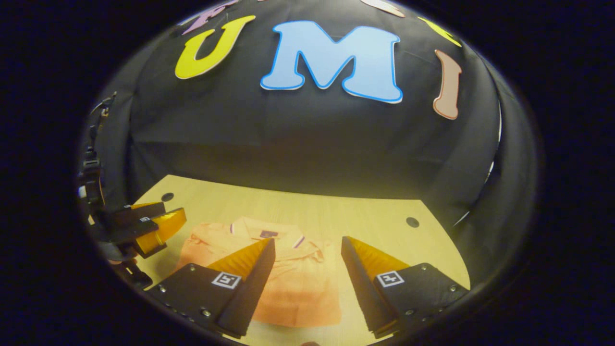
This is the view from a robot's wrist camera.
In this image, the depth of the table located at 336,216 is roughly 0.407 meters.
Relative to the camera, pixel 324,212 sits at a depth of 0.417 meters.
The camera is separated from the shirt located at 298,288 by 0.203 meters.
